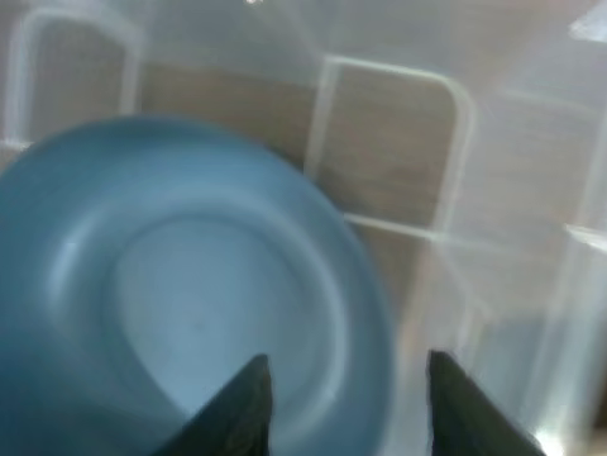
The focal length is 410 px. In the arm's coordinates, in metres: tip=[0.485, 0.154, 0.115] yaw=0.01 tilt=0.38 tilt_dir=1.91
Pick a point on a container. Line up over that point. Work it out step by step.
Container: at (479, 118)
Where the gripper would land: (371, 279)
Offset right in the picture ≈ 0.053 m
Offset up in the picture ≈ 0.079 m
Picture right, in the arm's axes = (cos(yaw), sin(yaw)) = (cos(0.01), sin(0.01)) = (1.000, 0.010)
Picture up, in the arm's axes = (-sin(yaw), cos(yaw)) = (-0.010, 1.000)
Move = offset right * picture right + offset up * picture up = 0.053 * (1.000, 0.010) + 0.079 * (-0.010, 1.000) = (0.052, 0.080) m
Goal = tip + move = (0.485, 0.154) + (0.052, 0.080) = (0.537, 0.234) m
Distance to move = sqrt(0.052^2 + 0.080^2) = 0.095 m
Lined up to begin with (within 0.02 m)? 0.095 >= 0.02, so no
